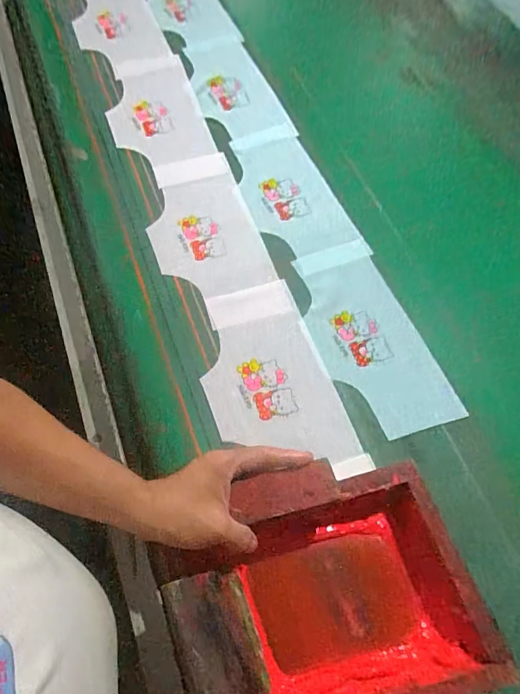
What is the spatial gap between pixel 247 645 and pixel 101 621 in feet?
0.45

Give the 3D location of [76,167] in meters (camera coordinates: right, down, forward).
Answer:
(-0.310, -0.283, 0.774)

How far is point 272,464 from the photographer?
1.407 ft

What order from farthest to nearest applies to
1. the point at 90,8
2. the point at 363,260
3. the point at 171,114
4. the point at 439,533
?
1. the point at 90,8
2. the point at 171,114
3. the point at 363,260
4. the point at 439,533

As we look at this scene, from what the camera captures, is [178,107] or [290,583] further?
[178,107]

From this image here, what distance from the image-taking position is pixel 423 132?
0.88m

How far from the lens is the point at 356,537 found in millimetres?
465

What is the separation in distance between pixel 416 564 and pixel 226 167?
616mm

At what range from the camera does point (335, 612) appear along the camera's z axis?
0.43 meters

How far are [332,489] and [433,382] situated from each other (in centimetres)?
22.8

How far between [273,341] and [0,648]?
451mm

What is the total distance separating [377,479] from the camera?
465 mm

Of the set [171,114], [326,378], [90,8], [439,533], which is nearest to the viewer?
[439,533]

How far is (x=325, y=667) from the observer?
40.0cm

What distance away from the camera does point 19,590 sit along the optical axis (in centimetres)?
27.2

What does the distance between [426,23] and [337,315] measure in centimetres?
54.9

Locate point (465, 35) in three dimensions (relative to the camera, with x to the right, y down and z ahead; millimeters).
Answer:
(303, -464, 901)

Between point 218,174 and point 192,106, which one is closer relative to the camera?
point 218,174

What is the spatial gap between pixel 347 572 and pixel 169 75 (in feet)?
2.86

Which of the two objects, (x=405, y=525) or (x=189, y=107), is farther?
(x=189, y=107)

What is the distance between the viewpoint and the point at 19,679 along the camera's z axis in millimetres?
231

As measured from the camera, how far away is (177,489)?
388mm

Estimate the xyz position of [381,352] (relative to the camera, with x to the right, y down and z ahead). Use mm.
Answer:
(144, 19, 616)
